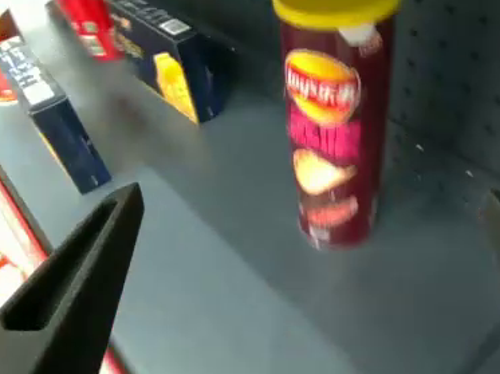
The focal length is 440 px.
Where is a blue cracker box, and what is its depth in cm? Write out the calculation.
Pixel: (42, 98)
Endpoints: (35, 122), (68, 102)
Size in the image = sqrt((68 - 35)^2 + (122 - 102)^2) = 39 px
Actual size: about 3.3 cm
Depth = focal length * actual size / size in the image = 440 * 3.3 / 39 = 37.2 cm
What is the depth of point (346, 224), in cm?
36.8
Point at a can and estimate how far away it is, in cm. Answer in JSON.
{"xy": [334, 6], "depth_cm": 23.2}
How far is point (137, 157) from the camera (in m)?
0.49
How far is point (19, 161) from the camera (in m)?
0.52
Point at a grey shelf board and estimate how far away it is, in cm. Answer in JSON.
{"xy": [292, 345], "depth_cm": 33.8}
